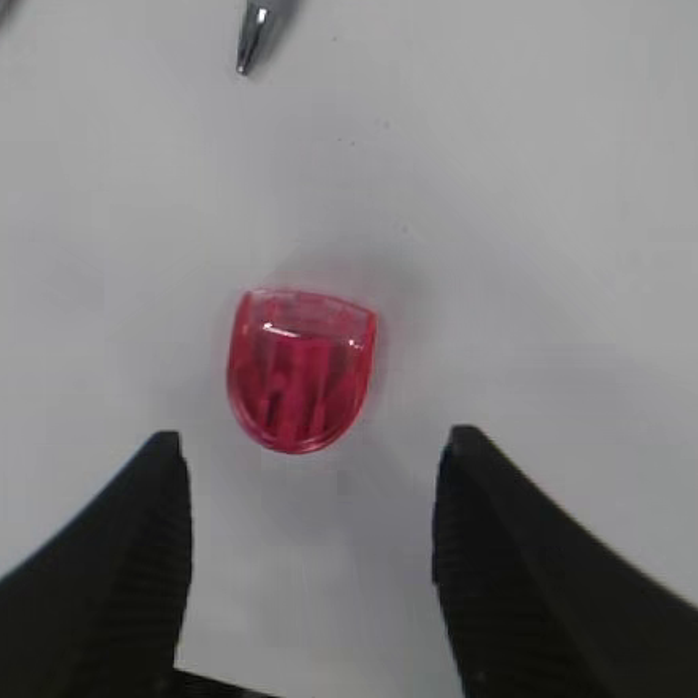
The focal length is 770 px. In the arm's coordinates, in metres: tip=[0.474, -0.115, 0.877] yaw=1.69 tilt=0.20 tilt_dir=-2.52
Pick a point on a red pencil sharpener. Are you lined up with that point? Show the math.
Red pencil sharpener: pixel (299, 371)
Where the gripper would land: (330, 309)
Offset right in the picture ≈ -0.007 m
Offset up in the picture ≈ -0.015 m
Picture right, in the arm's axes = (cos(yaw), sin(yaw)) = (cos(1.69), sin(1.69)) = (-0.119, 0.993)
Picture up, in the arm's axes = (-sin(yaw), cos(yaw)) = (-0.993, -0.119)
Move = offset right * picture right + offset up * picture up = -0.007 * (-0.119, 0.993) + (-0.015) * (-0.993, -0.119) = (0.016, -0.005) m
Goal = tip + move = (0.474, -0.115) + (0.016, -0.005) = (0.490, -0.120) m
Distance to move = sqrt(0.016^2 + (-0.005)^2) = 0.017 m
Lined up (within 0.02 m)? 0.017 < 0.02, so yes
